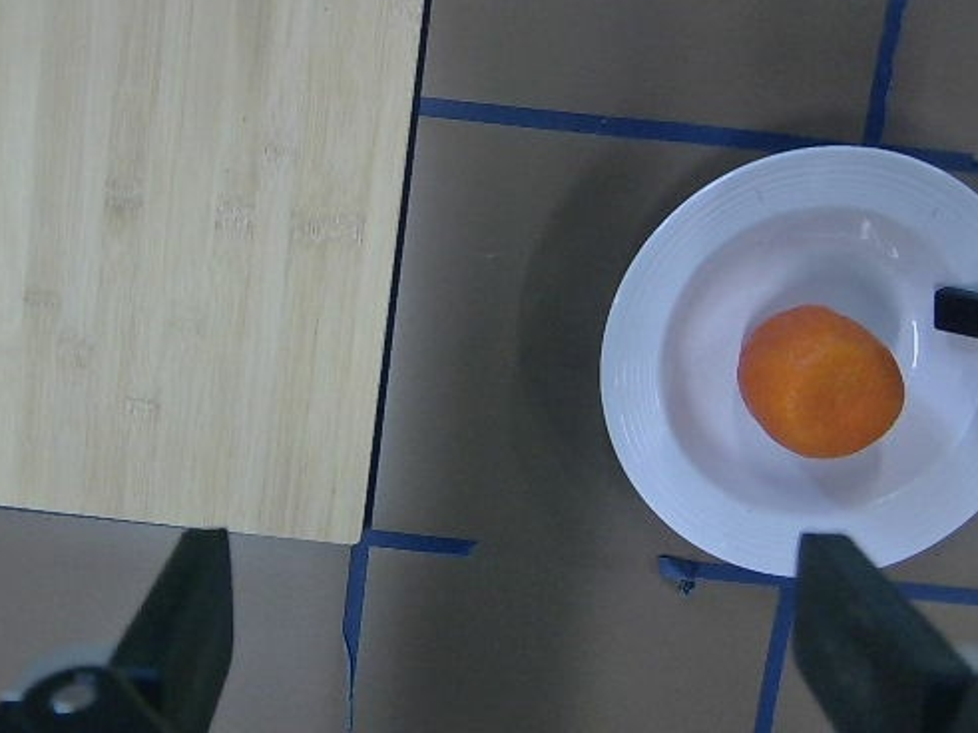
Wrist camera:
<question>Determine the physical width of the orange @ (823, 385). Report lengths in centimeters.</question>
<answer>7.7 centimeters</answer>
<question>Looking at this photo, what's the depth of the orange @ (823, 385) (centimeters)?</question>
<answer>43.9 centimeters</answer>
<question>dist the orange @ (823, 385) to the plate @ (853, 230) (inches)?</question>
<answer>3.4 inches</answer>
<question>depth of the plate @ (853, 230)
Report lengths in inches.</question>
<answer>18.5 inches</answer>
